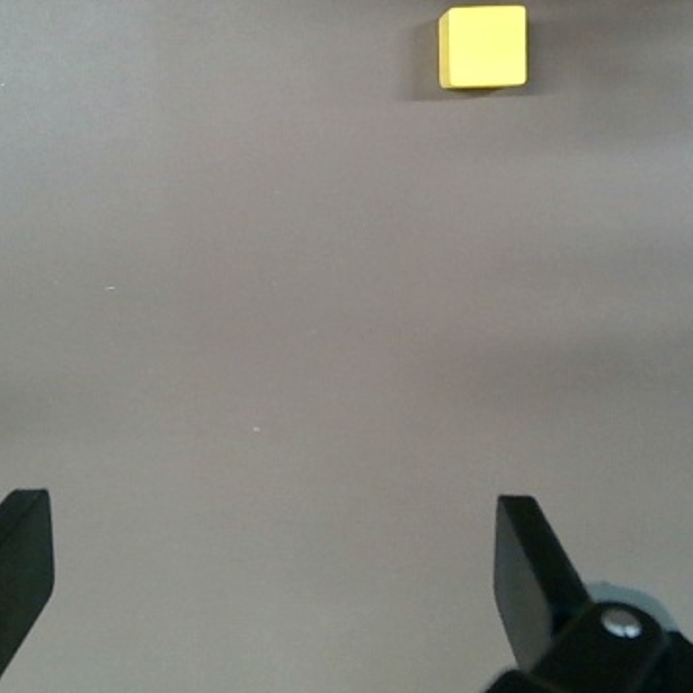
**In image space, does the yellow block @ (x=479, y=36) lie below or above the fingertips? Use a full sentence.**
In the 2D image, the yellow block @ (x=479, y=36) is above the fingertips.

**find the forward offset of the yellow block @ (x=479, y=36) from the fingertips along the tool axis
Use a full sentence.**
In the pointing direction, the distance still to close between the jaws and the yellow block @ (x=479, y=36) is 33.2 cm.

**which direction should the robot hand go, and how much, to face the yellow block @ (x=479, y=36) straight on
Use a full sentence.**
The in-plane displacement between the gripper axis and the yellow block @ (x=479, y=36) amounts to 10.8 cm to the right and 15.1 cm up.

